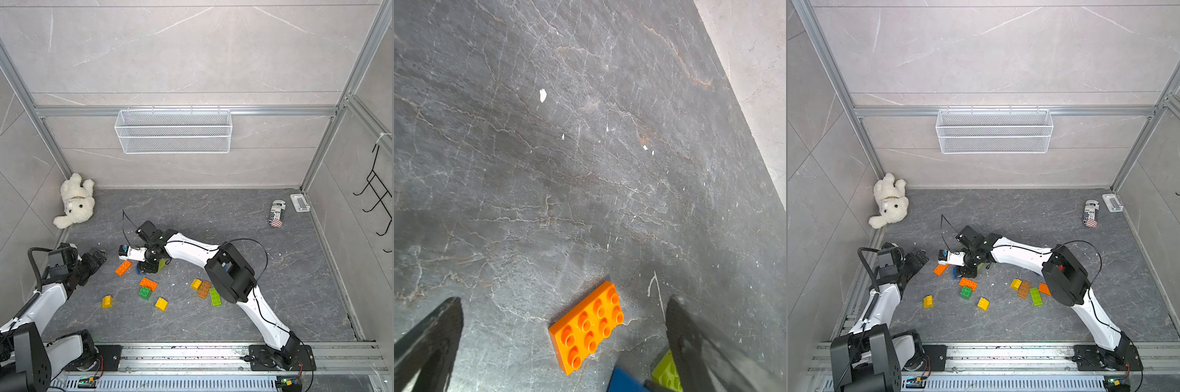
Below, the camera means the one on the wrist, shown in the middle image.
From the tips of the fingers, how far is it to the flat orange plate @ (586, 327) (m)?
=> 0.086
